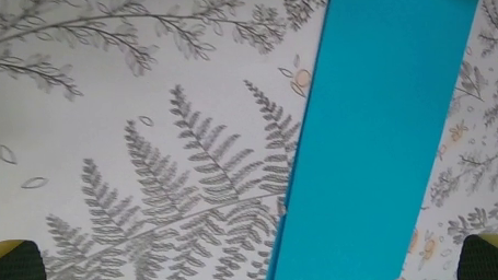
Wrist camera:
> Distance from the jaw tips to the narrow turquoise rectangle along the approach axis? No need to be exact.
115 mm along the approach axis.
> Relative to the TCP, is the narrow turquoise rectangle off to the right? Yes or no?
Yes.
